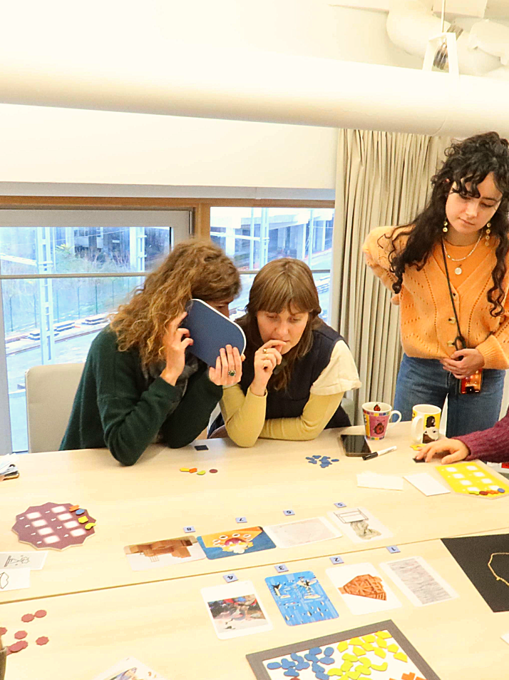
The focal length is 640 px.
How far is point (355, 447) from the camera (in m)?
2.094
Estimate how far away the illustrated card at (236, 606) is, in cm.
129.9
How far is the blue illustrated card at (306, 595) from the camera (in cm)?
134.5
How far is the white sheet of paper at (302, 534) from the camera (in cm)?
158.7
